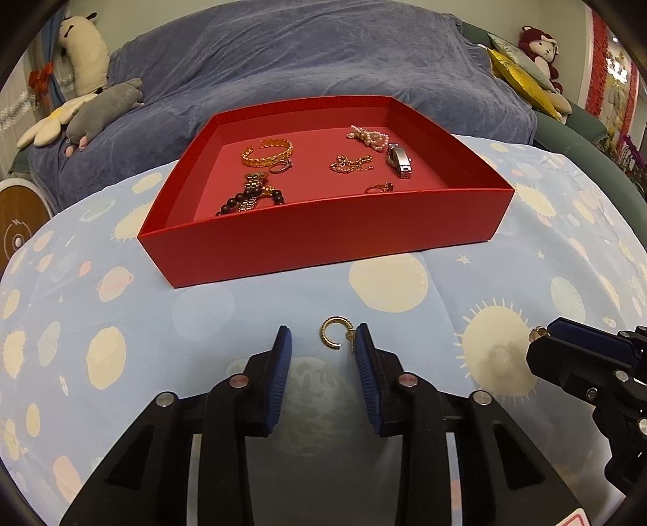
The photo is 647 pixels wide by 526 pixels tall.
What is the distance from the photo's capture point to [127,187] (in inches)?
9.88

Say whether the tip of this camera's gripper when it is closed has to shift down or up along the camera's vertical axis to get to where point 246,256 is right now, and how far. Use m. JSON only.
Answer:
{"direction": "up", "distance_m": 0.044}

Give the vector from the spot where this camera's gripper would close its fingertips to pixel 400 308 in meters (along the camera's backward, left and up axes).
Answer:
(-0.006, -0.043, 0.014)

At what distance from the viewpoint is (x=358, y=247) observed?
0.487 feet

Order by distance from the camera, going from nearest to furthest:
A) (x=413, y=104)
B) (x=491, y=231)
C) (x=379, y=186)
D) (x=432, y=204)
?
(x=432, y=204) → (x=491, y=231) → (x=379, y=186) → (x=413, y=104)

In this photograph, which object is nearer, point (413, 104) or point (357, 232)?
point (357, 232)

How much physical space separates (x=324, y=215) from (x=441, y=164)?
16.2 cm

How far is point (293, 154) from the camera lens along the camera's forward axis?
0.256 m

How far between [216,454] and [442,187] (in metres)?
0.248

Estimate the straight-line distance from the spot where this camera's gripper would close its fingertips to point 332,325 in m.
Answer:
0.008

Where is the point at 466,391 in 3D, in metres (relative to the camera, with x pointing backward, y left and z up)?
(-0.103, -0.073, -0.062)

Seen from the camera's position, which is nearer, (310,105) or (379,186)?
(379,186)

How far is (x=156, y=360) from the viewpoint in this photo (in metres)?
0.115

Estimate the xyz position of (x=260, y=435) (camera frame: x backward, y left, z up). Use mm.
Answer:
(-64, 20, -51)

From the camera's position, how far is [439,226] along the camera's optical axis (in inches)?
5.72

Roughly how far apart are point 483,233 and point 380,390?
14.6 cm

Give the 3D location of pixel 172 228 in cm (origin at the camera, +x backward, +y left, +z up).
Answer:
(-11.1, 7.9, 2.3)

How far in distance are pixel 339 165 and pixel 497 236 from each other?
16.3 centimetres

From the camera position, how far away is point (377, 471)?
0.273 ft

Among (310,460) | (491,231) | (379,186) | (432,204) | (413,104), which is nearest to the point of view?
(310,460)

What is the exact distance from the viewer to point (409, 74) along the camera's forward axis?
0.710 m

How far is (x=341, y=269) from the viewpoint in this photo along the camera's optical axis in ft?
0.508

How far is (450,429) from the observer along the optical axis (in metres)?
0.063

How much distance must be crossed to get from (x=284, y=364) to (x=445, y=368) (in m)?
0.081

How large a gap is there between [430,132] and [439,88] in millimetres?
723

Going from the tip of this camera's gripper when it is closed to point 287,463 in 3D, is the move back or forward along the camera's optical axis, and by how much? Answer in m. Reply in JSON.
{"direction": "back", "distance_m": 0.044}
